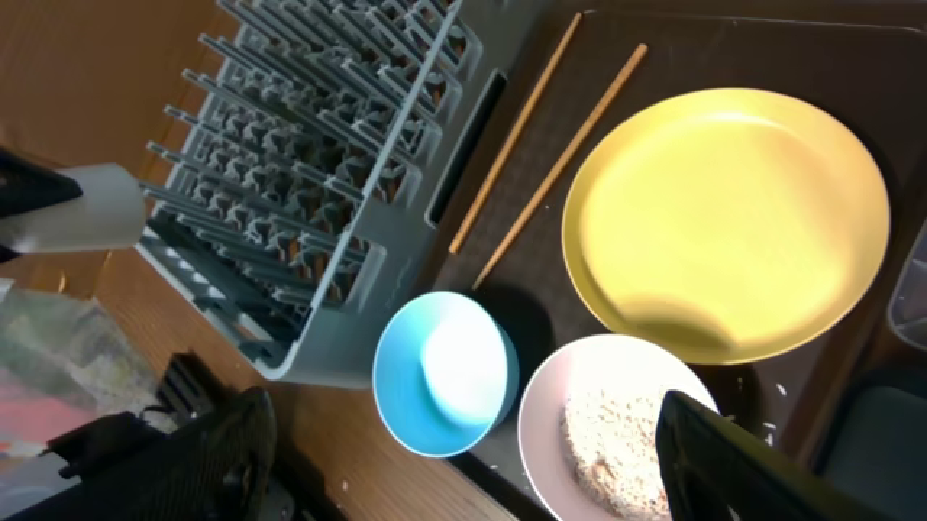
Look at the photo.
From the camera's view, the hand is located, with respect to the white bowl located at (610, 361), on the left.
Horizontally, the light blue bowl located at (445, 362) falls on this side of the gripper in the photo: left
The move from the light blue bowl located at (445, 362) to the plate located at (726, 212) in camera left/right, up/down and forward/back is 0.191m right, 0.119m up and 0.083m back.
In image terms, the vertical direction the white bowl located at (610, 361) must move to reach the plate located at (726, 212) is up.
